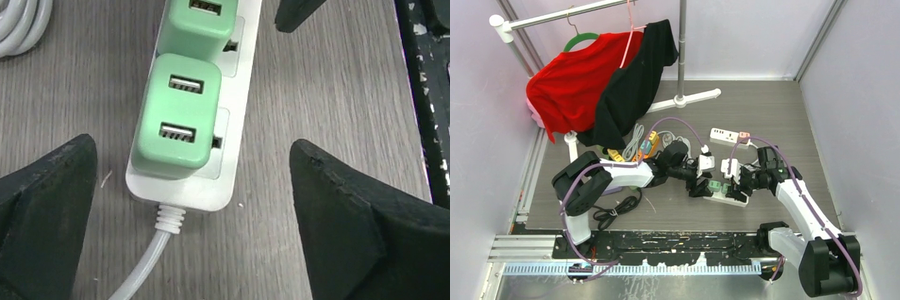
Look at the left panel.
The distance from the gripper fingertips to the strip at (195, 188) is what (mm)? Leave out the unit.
37
